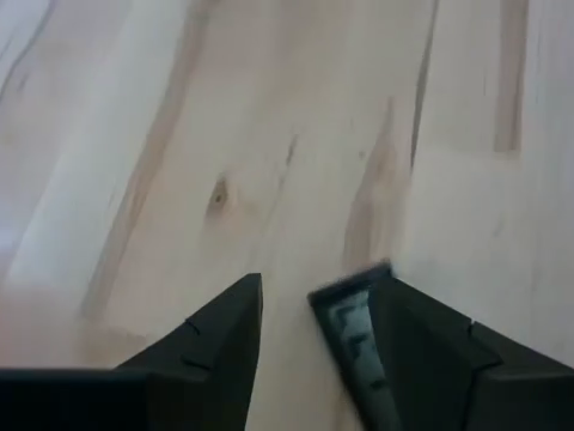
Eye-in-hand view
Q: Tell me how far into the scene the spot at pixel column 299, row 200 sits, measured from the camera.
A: I'd estimate 175 mm.
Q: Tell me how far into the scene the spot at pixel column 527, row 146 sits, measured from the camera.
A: I'd estimate 170 mm.
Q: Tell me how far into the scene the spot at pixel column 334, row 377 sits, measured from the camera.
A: I'd estimate 149 mm.
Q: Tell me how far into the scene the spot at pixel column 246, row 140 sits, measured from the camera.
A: I'd estimate 190 mm.
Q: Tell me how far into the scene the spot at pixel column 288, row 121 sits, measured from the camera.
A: I'd estimate 190 mm.
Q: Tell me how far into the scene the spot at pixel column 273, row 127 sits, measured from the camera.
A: I'd estimate 190 mm.
